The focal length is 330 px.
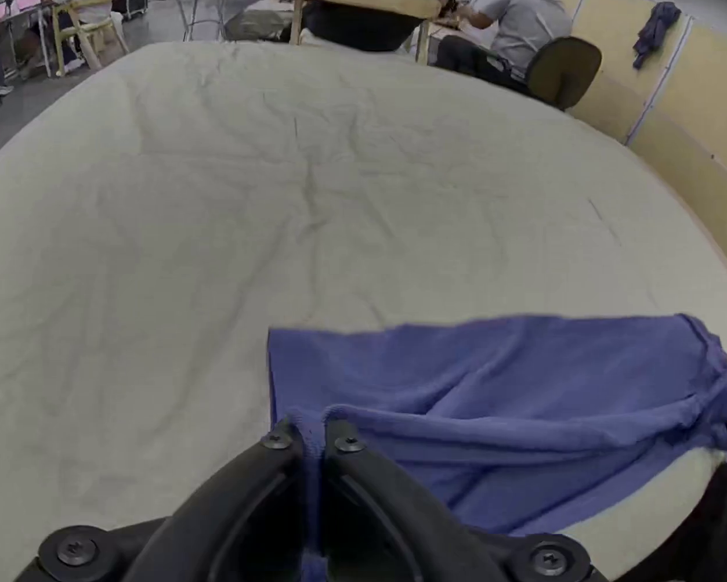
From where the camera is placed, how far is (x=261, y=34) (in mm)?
1375

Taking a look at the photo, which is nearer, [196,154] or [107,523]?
[107,523]

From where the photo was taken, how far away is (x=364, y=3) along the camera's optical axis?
784mm

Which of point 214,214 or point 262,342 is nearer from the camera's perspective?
point 262,342

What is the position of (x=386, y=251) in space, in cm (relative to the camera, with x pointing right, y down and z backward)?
(2.2, -3.6, -30.2)

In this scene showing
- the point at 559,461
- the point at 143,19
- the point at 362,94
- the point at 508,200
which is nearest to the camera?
the point at 559,461

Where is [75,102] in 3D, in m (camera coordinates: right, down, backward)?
(-0.503, -0.337, -0.366)

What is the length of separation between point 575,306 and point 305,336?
29.2 cm

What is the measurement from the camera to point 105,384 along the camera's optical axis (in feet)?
0.553

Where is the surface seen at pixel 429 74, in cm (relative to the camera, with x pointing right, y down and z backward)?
(19.8, -58.7, -77.2)

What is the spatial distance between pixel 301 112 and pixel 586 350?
48.0cm

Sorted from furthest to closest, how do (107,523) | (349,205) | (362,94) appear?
(362,94), (349,205), (107,523)

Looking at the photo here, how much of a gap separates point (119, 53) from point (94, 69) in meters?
0.587

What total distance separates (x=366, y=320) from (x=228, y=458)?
140mm

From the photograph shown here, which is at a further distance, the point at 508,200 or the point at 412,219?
the point at 508,200

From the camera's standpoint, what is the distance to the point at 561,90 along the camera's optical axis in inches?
45.81

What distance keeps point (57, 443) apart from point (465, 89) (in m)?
1.012

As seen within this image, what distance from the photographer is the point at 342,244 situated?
29.4 centimetres

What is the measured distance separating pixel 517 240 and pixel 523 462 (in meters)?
0.259

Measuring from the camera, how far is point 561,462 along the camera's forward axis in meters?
0.189

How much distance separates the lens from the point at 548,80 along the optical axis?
112.5cm

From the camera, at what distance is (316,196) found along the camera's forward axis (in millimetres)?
327

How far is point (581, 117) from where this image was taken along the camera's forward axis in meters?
1.768
